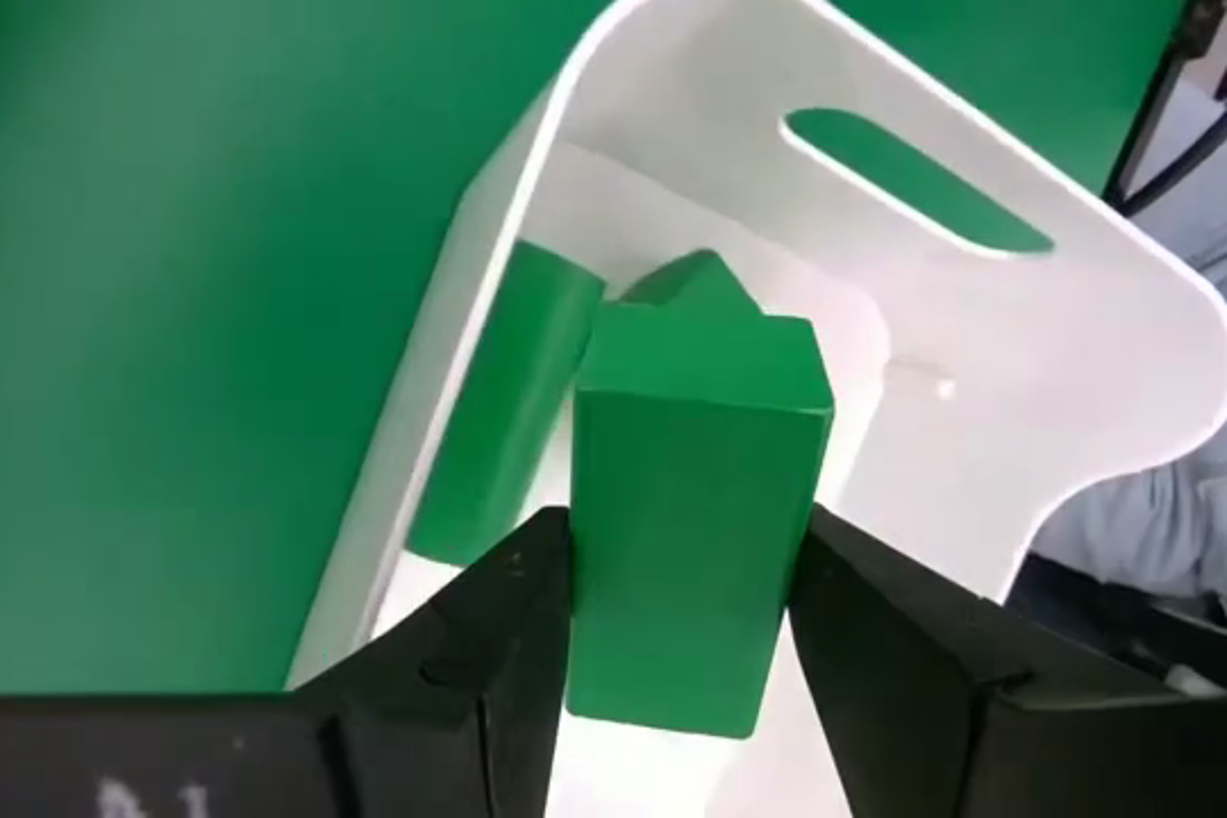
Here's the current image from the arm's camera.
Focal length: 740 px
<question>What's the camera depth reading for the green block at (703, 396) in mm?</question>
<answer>85 mm</answer>
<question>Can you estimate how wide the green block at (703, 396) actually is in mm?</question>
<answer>28 mm</answer>
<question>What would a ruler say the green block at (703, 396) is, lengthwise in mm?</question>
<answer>61 mm</answer>
